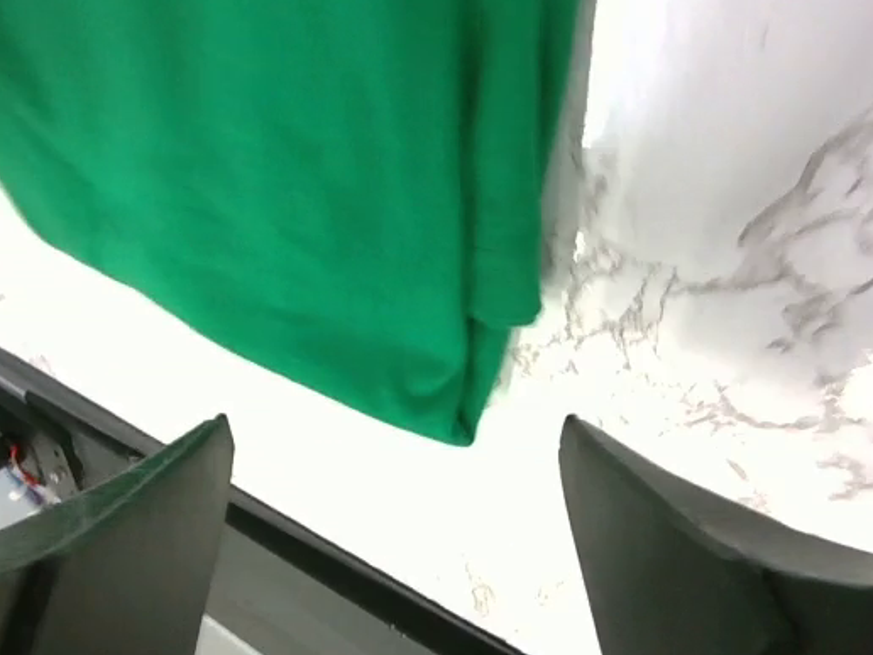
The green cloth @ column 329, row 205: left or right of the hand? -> The answer is left.
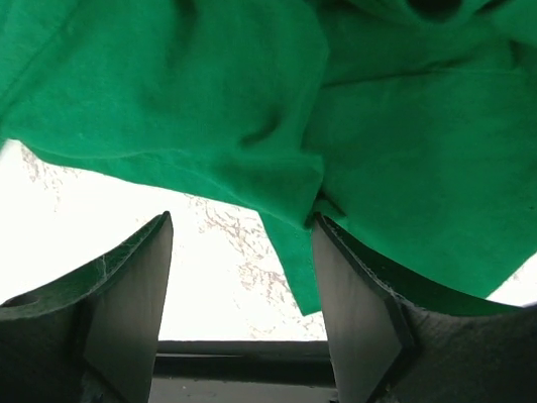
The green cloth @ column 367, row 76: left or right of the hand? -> The answer is right.
